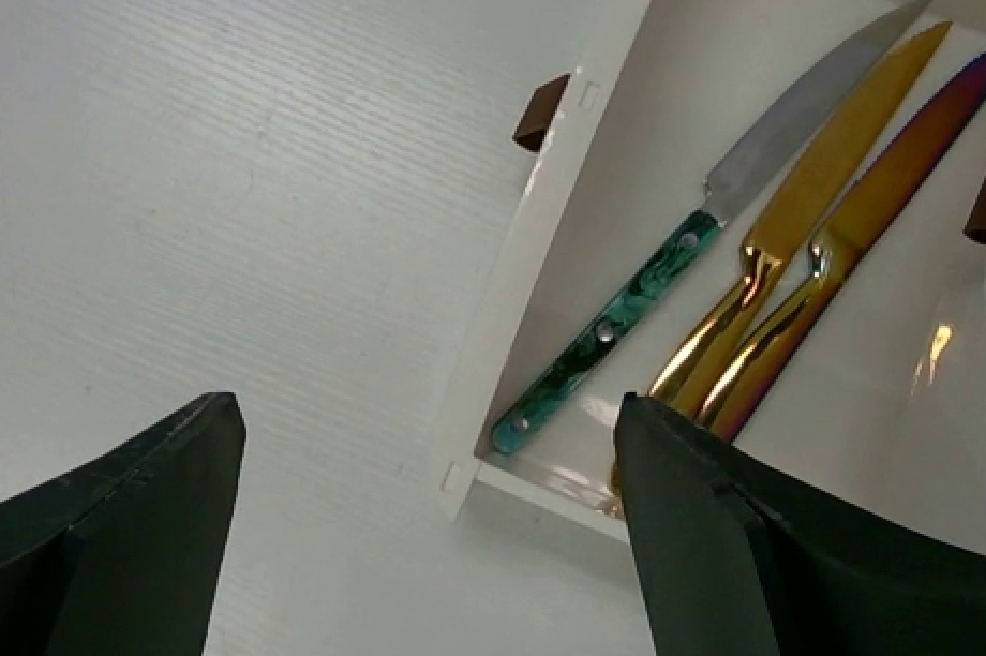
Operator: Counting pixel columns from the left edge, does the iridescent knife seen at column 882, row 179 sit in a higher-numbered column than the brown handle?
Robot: yes
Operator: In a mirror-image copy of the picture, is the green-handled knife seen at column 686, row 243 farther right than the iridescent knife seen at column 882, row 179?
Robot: yes
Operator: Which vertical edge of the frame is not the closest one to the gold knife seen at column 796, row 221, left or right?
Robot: left
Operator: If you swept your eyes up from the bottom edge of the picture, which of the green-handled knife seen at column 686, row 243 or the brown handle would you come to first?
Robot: the green-handled knife
